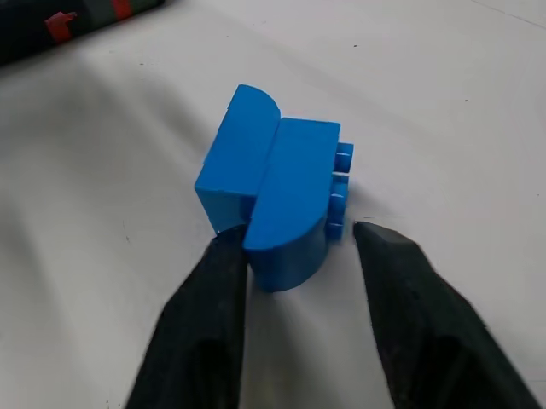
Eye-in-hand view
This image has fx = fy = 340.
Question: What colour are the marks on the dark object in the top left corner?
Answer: Red

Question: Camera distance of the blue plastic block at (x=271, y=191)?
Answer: 9 cm

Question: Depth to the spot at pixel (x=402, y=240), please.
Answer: 8 cm

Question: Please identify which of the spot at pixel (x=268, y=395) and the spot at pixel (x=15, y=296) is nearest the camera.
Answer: the spot at pixel (x=268, y=395)

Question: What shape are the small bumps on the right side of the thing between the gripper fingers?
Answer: They are short, round cylinders.

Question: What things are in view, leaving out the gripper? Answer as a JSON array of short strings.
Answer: ["joined blue toy bricks", "dark object in the corner", "pale flat surface"]

